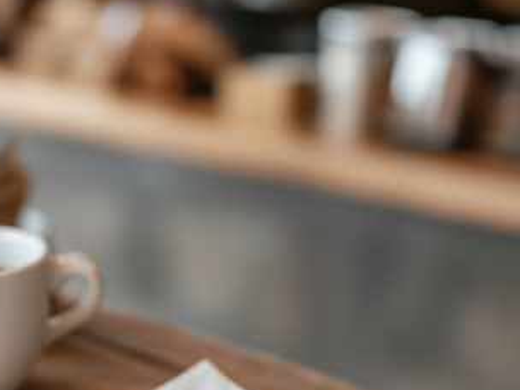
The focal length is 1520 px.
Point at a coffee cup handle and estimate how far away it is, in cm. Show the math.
Location: (86, 298)
Endpoints: (52, 342), (82, 255)
Span in pixels = √((82 - 52)² + (342 - 255)²) = 92 px
Physical span ≈ 4.7 cm
Distance from the camera = focal length · physical span / span in pixels = 1520 · 4.7 / 92 = 77.7 cm
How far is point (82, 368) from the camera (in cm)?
77.2
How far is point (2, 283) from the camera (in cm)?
70.2
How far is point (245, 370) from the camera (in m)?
0.770
